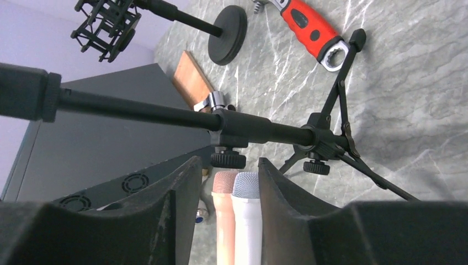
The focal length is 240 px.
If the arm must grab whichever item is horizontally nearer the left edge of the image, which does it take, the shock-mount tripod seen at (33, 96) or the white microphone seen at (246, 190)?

the shock-mount tripod

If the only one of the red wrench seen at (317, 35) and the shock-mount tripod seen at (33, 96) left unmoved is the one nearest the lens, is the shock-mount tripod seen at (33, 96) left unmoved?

yes

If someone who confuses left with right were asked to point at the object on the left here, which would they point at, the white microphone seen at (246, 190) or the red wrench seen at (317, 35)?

the red wrench

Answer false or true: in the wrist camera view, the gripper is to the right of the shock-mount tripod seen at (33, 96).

true

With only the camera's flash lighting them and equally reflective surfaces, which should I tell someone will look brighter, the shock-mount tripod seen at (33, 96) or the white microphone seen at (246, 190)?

the shock-mount tripod

